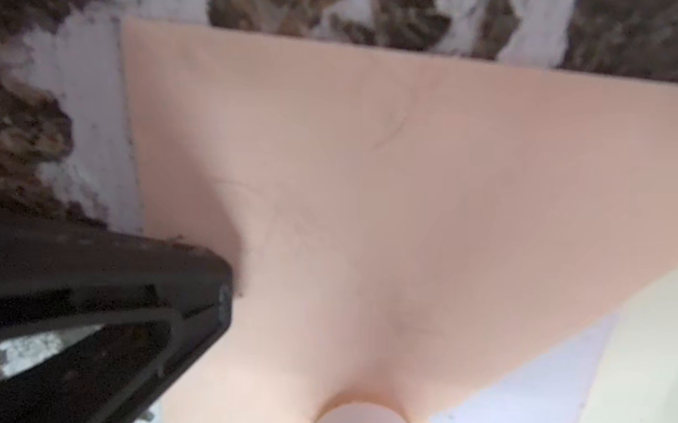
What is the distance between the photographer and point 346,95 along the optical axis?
0.096 m

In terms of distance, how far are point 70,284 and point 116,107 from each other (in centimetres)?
3.5

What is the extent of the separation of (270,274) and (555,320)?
57 mm

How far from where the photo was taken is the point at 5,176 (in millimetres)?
109

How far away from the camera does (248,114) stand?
9.9cm

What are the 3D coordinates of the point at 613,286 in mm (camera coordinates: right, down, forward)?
(53, 14, 105)

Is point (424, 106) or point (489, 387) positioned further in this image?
point (489, 387)

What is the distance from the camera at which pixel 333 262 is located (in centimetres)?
10.9

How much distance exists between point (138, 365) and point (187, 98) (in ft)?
0.143

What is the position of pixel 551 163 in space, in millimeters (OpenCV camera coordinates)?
(37, -7, 97)

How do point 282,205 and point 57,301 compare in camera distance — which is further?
point 282,205

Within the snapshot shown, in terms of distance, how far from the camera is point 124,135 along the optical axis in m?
0.103

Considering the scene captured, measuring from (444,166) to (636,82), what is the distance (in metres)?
0.033

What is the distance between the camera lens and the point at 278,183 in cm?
10.3

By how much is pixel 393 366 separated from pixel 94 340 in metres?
0.059

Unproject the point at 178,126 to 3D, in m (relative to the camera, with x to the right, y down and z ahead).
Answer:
(-0.028, -0.013, 0.101)

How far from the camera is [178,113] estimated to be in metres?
0.100

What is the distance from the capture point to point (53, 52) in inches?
3.88

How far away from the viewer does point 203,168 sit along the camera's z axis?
0.104 meters

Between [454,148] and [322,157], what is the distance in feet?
0.076
